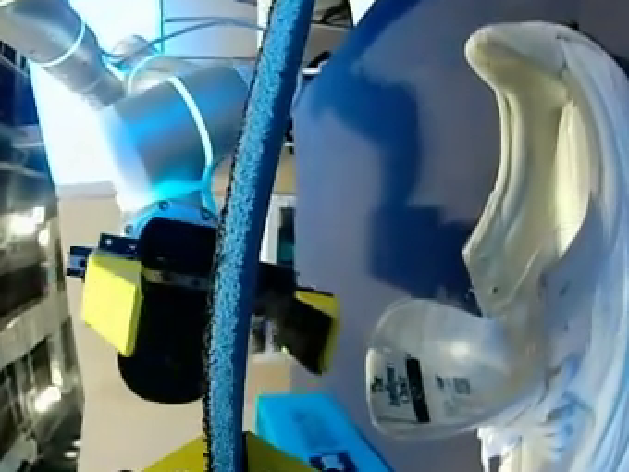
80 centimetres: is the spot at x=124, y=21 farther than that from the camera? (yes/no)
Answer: Yes.
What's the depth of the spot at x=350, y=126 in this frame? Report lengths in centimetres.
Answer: About 63.8 centimetres.
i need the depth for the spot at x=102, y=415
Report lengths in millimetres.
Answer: About 2224 millimetres.
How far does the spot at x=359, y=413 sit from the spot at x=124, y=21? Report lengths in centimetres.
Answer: About 170.9 centimetres.
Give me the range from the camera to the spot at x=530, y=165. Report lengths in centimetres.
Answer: About 19.4 centimetres.
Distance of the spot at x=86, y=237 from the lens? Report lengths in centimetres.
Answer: About 208.8 centimetres.
